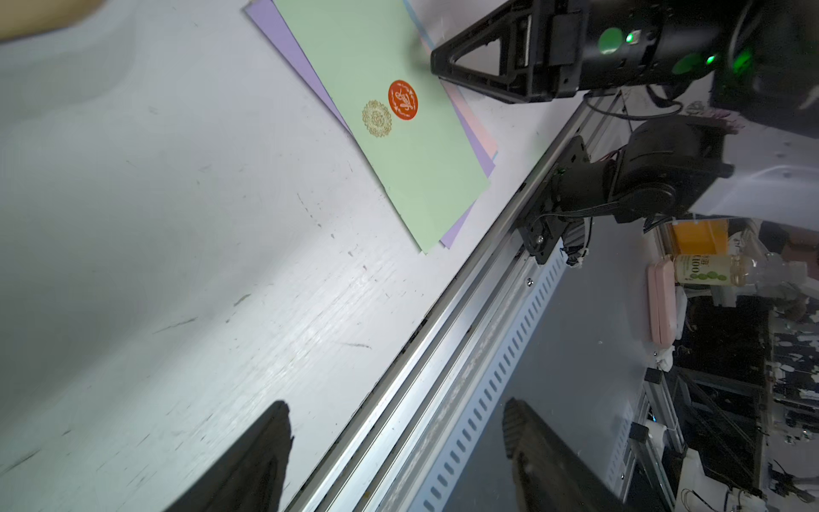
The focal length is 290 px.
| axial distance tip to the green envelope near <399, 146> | 19.8 centimeters. |
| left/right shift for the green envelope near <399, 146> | Left: 0.5 centimeters. |
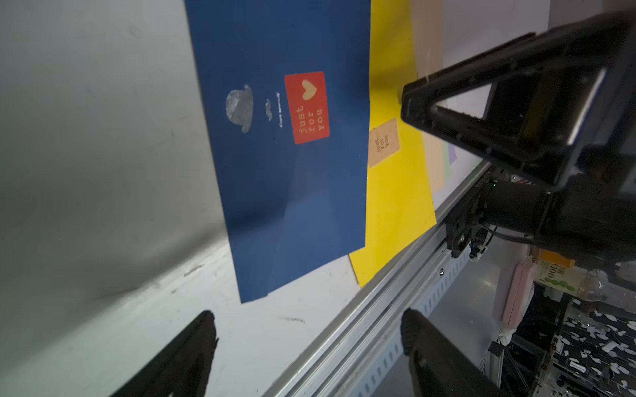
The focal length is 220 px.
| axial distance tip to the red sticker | 9.1 centimeters. |
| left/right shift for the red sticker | Left: 0.5 centimeters. |
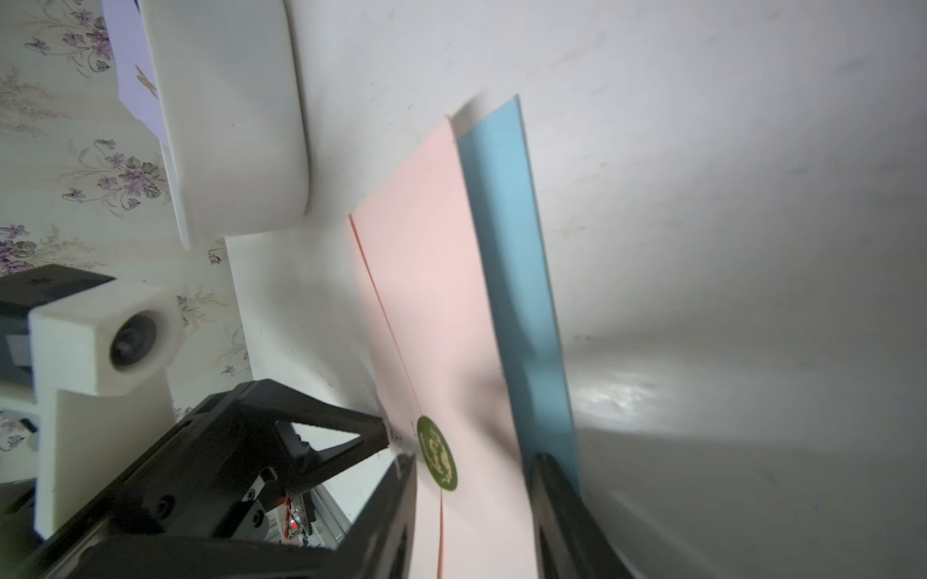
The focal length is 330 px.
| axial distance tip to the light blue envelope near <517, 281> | 2.2 centimeters. |
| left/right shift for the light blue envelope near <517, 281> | Right: 1.4 centimeters. |
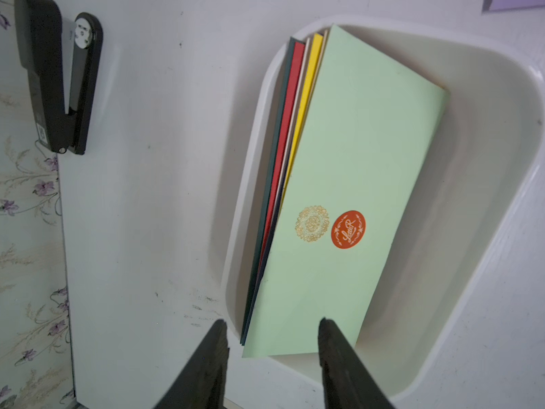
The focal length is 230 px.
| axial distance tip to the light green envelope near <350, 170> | 8.6 centimeters. |
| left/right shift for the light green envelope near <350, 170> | Right: 4.9 centimeters. |
